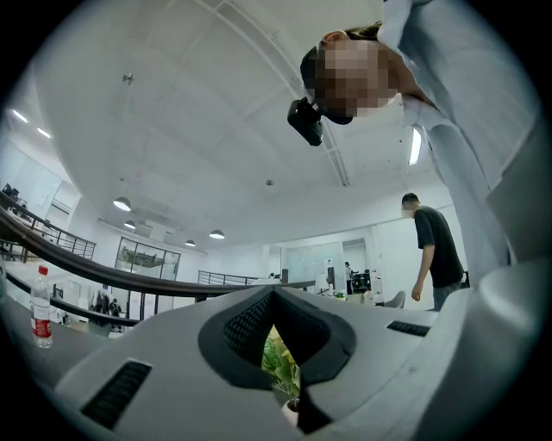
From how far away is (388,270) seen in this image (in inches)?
91.10

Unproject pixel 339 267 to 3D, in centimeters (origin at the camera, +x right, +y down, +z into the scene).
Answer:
(239.6, 179.4, 444.3)

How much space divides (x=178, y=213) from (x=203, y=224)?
1451 mm

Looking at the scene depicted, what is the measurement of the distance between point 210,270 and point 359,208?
7153mm

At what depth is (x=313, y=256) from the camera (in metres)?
5.16

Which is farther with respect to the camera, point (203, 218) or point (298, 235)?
point (203, 218)

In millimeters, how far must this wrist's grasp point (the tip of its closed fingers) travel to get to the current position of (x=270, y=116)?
2716

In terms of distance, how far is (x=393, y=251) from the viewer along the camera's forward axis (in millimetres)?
2297

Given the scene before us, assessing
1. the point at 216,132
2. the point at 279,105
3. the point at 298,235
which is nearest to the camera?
the point at 279,105

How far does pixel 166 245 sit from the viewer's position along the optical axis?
5626mm

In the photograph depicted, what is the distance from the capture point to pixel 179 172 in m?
3.18

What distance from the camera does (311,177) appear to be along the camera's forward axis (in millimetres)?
3455

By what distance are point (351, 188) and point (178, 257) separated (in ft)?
28.36

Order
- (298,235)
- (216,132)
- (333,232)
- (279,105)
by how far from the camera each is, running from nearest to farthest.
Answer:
(279,105) → (216,132) → (333,232) → (298,235)

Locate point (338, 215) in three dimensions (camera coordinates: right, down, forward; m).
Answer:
(1.668, -0.113, 3.248)

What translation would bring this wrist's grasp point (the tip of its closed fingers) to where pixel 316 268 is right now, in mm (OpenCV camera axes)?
(1625, 1910, 4836)

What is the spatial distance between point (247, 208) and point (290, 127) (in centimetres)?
353.0

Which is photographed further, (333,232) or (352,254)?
(352,254)

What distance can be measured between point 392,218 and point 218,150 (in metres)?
4.35

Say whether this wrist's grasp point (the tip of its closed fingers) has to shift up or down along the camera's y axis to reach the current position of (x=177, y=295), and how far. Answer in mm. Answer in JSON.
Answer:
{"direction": "down", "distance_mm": 343}

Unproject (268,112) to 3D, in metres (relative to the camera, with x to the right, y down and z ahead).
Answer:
(-0.126, -1.929, 1.925)

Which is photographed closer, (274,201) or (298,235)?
(298,235)

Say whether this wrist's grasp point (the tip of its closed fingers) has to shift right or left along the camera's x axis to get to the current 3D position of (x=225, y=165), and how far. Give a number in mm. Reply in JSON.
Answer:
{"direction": "left", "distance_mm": 1322}

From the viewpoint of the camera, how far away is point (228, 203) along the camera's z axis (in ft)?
15.53

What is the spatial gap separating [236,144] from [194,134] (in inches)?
38.04

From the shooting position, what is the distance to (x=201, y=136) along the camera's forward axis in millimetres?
2298

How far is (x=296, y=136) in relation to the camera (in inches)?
93.23
